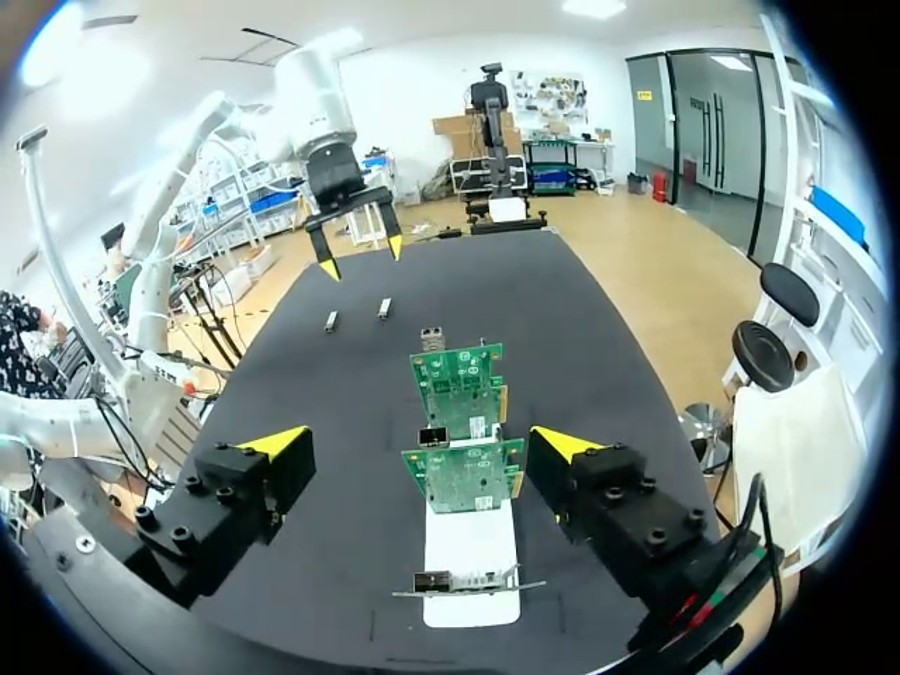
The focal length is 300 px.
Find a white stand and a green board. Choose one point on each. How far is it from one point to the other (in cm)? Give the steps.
White stand: at (473, 542), depth ≈ 20.4 cm
Green board: at (460, 393), depth ≈ 23.0 cm
Difference in the image plane ≈ 13.2 cm
Depth difference = 23.0 − 20.4 = 2.6 cm
Straight-line distance = √(difference in the image plane² + depth difference²) = √(13.2² + 2.6²) = 13.5 cm
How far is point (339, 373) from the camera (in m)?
0.420
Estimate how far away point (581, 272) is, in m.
0.516
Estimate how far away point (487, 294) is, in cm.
51.0
